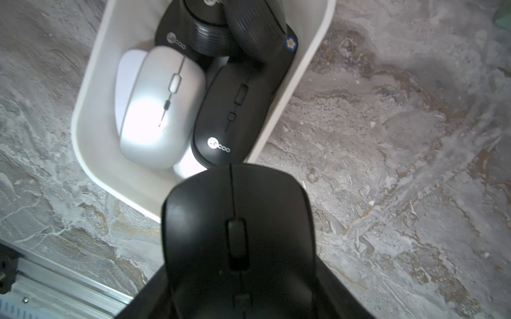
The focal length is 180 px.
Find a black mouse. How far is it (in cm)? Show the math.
Location: (235, 106)
Opposite edges: (213, 80), (269, 106)
Apparent span = sqrt((269 - 213)^2 + (106 - 80)^2) = 62 px
Physical span: about 5.2 cm
Distance = focal length * physical span / apparent span = 180 * 5.2 / 62 = 15.1 cm
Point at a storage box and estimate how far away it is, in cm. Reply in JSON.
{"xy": [89, 134], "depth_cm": 17.2}
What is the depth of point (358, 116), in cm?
20.0
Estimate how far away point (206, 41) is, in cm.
15.2
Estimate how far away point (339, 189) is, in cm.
21.4
